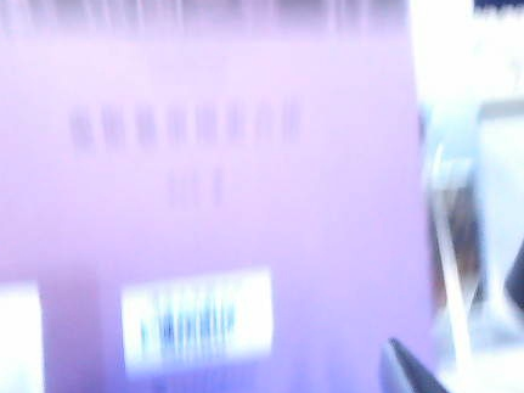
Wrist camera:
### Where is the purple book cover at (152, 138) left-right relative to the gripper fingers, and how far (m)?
left 0.010 m

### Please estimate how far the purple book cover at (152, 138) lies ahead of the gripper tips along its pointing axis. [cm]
6.3 cm

